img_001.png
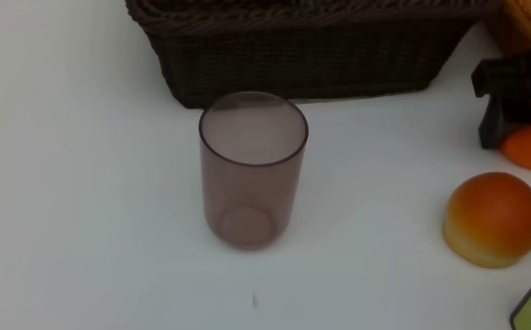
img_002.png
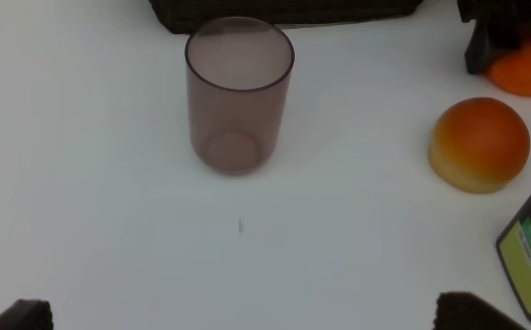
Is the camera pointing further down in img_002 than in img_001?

yes

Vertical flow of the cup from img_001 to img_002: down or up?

up

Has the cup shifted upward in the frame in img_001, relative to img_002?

no

